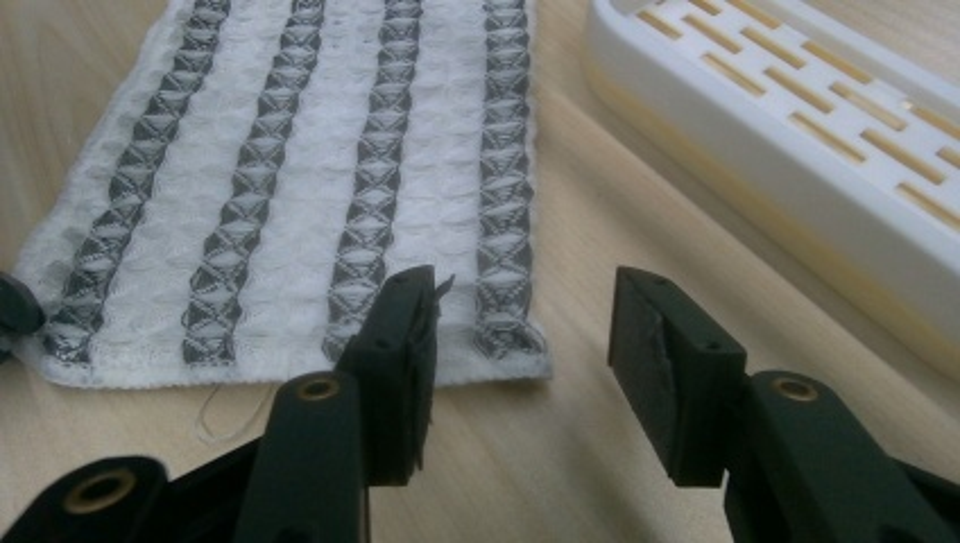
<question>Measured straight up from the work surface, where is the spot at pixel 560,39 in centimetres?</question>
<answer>0.0 cm</answer>
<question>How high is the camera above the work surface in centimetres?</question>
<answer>11.3 cm</answer>
